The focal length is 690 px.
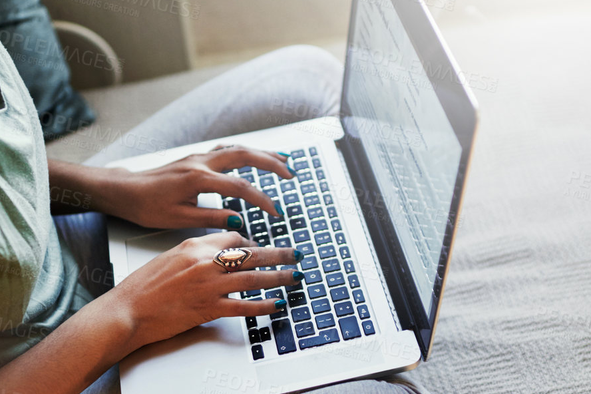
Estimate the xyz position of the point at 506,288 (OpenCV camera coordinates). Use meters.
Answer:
(0.30, 0.13, 0.97)

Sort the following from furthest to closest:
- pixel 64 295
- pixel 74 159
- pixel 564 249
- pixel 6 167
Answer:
pixel 74 159 > pixel 564 249 > pixel 64 295 > pixel 6 167

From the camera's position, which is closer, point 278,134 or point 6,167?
point 6,167

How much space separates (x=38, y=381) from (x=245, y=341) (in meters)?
0.22

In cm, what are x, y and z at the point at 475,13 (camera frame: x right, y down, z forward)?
(53, -54, 209)

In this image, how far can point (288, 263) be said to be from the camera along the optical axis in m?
0.82

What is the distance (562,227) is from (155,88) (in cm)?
80

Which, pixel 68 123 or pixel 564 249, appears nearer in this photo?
pixel 564 249

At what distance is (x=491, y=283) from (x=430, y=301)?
0.99 ft

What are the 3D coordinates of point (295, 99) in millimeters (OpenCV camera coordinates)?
(0, -149, 1093)

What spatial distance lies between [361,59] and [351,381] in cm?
45

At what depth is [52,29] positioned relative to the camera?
4.23 ft

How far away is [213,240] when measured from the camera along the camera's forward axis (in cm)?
82

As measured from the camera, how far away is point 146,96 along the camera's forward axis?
1353 mm

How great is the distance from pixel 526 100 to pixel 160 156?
2.10 ft

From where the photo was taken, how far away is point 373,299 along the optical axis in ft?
2.60

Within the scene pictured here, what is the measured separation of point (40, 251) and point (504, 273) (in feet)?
2.07

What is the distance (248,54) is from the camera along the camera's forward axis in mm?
2143

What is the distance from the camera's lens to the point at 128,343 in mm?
744

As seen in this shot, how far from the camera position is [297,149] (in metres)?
1.01

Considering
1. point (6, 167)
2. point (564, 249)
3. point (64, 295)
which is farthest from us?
point (564, 249)

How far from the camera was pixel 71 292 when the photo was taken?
862 millimetres

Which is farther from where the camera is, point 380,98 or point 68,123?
point 68,123
